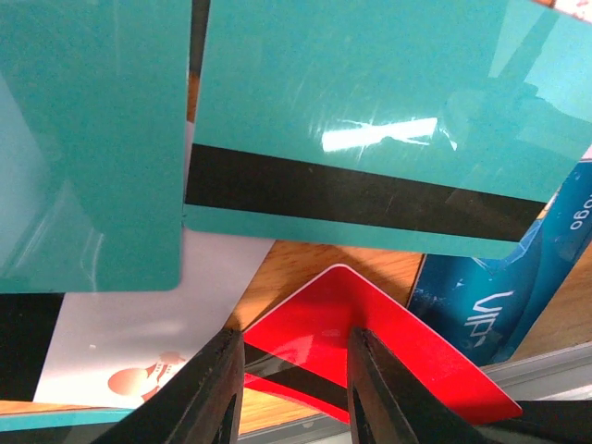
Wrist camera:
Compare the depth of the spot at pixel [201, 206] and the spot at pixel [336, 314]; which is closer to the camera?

the spot at pixel [201, 206]

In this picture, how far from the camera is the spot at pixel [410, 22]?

0.059 m

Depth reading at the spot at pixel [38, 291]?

0.073 m

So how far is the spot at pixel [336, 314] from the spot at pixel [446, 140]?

0.050 m

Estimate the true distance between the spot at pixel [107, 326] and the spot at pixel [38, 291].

0.016 m

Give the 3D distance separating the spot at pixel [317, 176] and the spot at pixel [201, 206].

0.023 m

